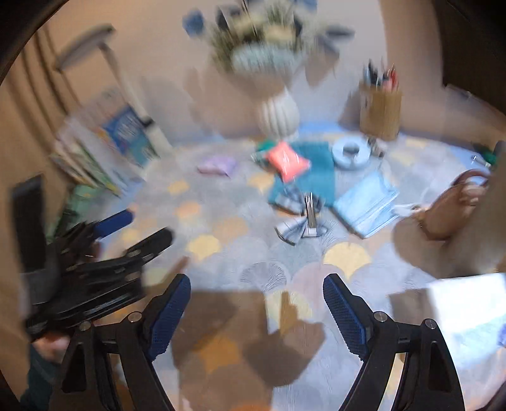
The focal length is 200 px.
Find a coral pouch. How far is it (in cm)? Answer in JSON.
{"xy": [287, 162], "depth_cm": 29.8}
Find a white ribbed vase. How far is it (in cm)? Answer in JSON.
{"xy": [279, 114], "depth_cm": 33.2}
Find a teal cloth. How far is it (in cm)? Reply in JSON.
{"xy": [317, 173], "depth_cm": 29.6}
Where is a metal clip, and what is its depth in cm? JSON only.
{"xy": [300, 226], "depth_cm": 24.6}
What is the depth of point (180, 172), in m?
0.426
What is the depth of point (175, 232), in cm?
31.2
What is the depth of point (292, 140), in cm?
38.3
